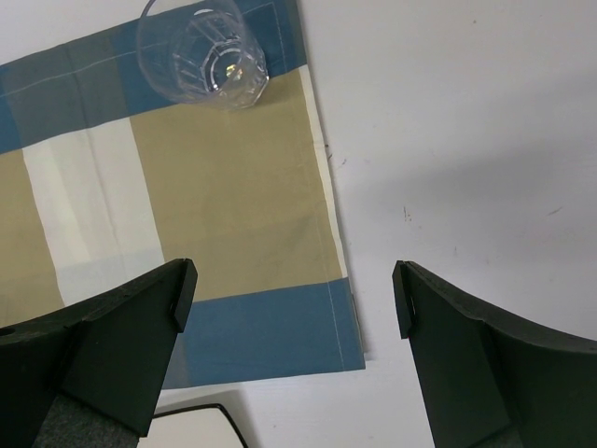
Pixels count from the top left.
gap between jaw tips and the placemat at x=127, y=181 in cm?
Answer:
29.0
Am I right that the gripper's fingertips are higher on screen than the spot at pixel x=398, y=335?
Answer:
yes
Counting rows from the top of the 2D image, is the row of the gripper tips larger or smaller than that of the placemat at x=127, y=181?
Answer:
larger
